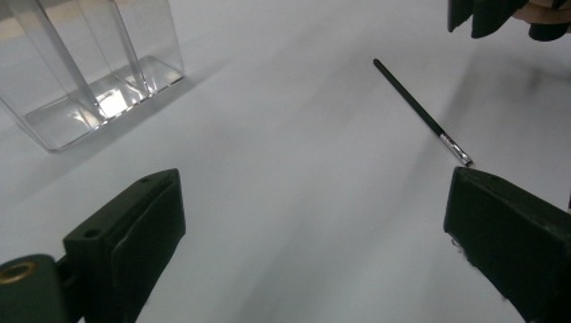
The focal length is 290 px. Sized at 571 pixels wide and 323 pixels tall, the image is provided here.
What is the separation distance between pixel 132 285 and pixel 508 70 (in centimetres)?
38.2

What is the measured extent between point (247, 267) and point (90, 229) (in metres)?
0.115

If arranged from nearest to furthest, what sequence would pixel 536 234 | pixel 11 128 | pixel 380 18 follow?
pixel 536 234 < pixel 11 128 < pixel 380 18

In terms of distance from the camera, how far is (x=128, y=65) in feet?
0.722

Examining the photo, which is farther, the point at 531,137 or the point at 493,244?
the point at 531,137

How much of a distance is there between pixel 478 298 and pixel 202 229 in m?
0.162

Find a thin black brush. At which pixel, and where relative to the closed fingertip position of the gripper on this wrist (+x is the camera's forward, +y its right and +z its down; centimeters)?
(416,106), offset (14.4, 10.6, -5.6)

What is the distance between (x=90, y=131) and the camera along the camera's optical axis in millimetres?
222

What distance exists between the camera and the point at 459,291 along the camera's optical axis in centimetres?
16.3

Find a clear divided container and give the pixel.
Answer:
(86, 66)

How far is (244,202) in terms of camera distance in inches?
7.56

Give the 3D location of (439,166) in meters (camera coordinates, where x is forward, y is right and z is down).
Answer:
(0.220, 0.116, 0.003)

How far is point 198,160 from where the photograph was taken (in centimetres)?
21.2

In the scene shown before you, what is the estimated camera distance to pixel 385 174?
0.213 metres

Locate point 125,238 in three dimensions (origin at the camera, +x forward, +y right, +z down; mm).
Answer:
(63, -35, 17)

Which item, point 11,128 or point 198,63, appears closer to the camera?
point 11,128

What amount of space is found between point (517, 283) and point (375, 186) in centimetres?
13.8

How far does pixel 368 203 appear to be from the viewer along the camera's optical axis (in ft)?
0.643

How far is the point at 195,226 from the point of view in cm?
17.9
